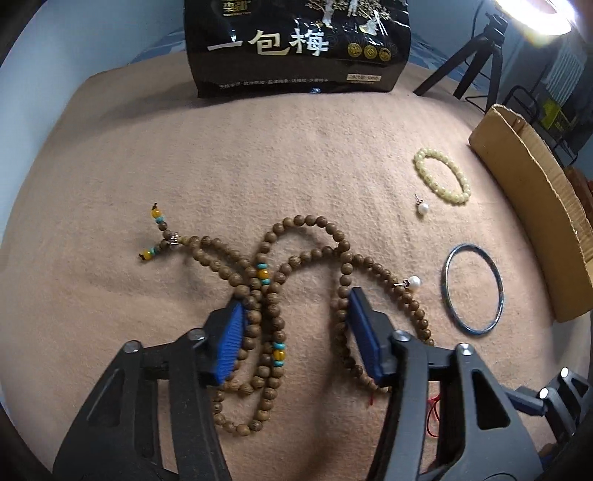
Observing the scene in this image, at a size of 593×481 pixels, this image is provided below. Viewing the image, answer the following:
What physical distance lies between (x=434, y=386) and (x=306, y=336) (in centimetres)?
8.8

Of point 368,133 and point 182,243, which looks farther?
point 368,133

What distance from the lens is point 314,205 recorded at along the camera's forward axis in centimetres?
14.4

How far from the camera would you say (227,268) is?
0.119m

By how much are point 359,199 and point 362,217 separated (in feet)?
0.044

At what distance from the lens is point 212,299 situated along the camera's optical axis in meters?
0.112

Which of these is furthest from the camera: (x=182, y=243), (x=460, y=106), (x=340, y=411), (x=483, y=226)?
(x=460, y=106)

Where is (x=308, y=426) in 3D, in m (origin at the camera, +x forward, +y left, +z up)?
(0.086, -0.006, -0.100)

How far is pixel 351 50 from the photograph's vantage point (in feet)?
0.565

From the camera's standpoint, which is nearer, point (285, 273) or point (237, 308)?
point (237, 308)

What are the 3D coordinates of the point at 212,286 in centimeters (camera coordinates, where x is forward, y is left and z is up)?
(11.5, 4.5, -2.9)

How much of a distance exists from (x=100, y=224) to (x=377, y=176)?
21.2 centimetres

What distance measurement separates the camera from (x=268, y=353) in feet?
0.331

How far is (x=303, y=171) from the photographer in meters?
0.156

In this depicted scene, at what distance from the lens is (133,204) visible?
0.434ft

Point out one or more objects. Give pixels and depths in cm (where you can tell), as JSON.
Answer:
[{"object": "tripod", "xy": [478, 63]}, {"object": "black snack bag", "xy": [297, 44], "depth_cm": 15.8}, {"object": "long wooden bead necklace", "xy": [293, 259]}]

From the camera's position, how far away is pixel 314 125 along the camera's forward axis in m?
0.181

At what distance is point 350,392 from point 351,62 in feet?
0.904
